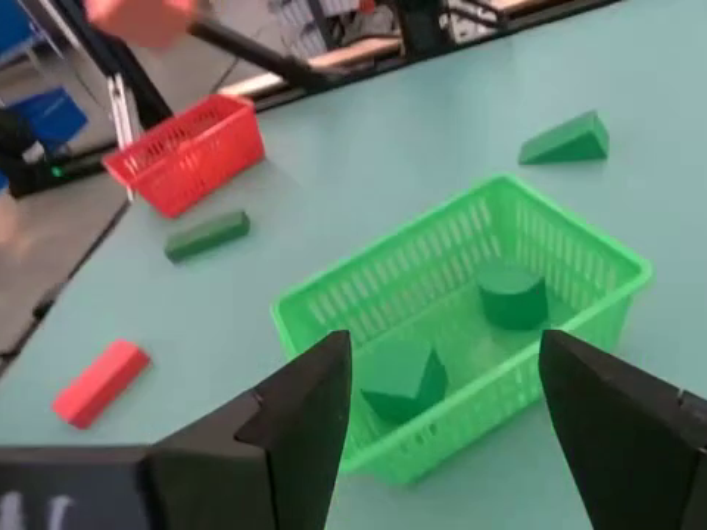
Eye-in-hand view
Side offset from my fingertips to the red block at x=108, y=376? In m, please. Format: JSON Positive means left. Answer: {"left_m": 0.208}
How much lateral travel brings the tool tip in line with the small green block at x=226, y=228? In m, please. Format: JSON Positive means left. Answer: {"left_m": 0.160}
how about the red block at x=108, y=376, up or down from the gripper axis in the gripper cam? Format: JSON Answer: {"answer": "down"}
